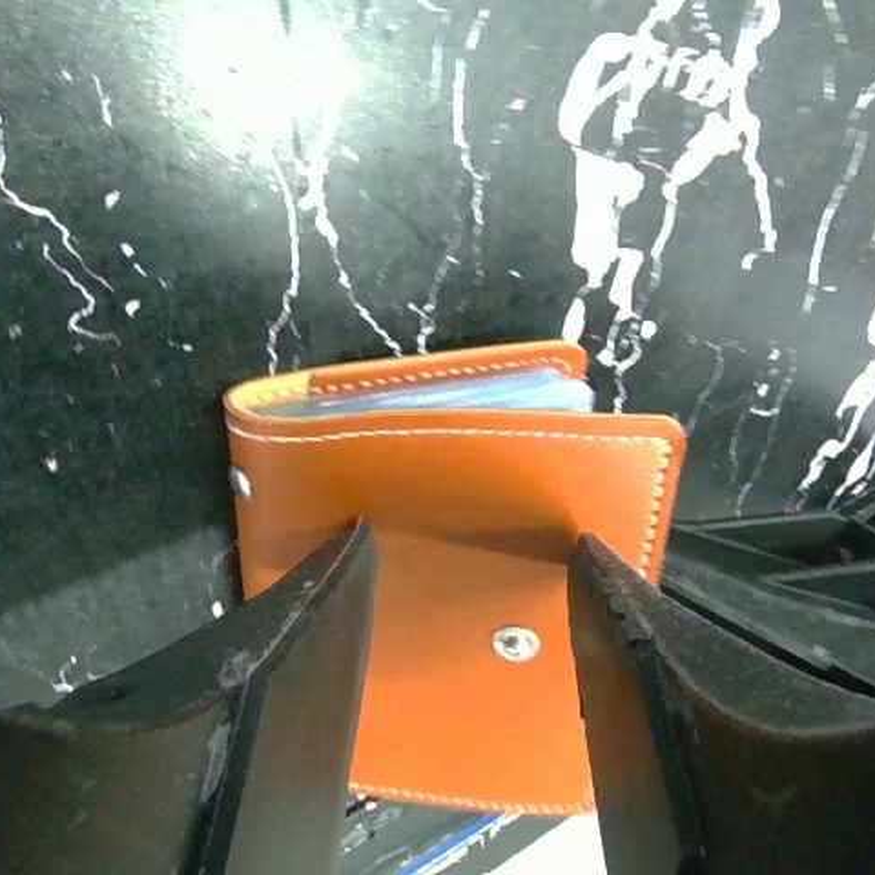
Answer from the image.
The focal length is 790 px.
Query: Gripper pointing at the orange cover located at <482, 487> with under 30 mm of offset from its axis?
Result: yep
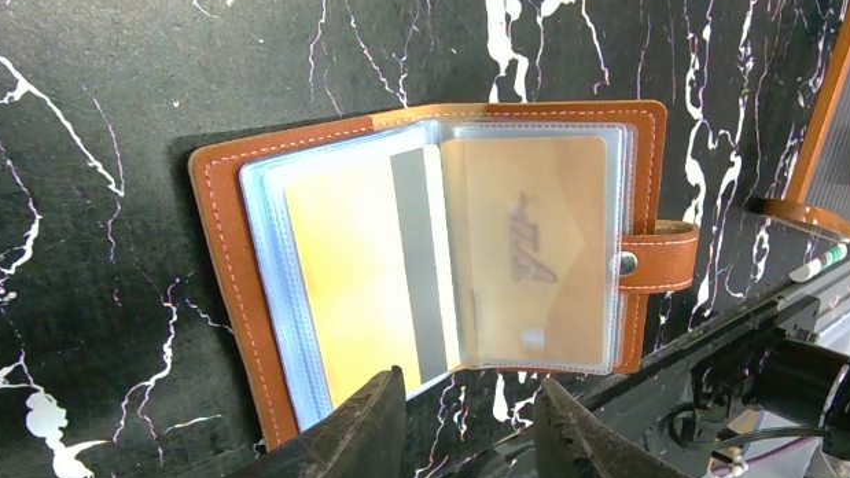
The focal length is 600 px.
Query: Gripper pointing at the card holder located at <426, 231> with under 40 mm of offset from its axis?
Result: yep
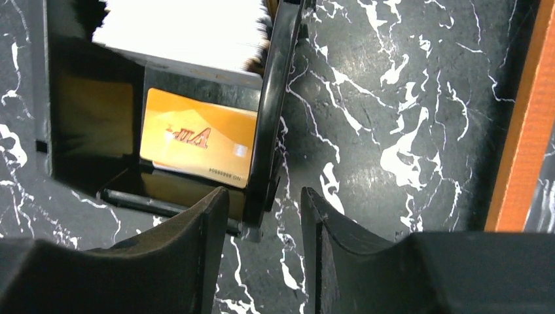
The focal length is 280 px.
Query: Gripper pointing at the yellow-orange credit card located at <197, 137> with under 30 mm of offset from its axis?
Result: nope
